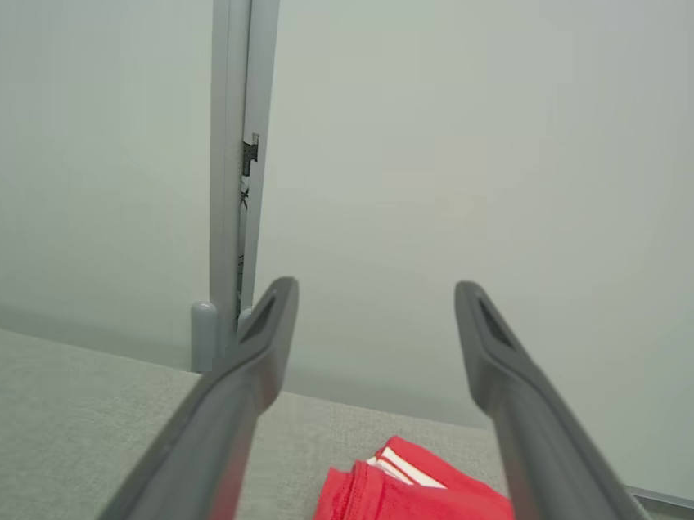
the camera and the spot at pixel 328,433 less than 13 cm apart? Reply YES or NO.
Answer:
NO
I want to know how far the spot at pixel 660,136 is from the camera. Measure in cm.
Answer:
about 40.9 cm
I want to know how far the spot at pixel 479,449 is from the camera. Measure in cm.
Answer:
about 32.0 cm
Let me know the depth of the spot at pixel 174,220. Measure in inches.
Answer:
about 21.5 in
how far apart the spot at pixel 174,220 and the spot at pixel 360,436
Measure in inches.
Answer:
about 15.1 in
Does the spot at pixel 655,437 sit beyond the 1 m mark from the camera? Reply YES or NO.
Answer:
NO
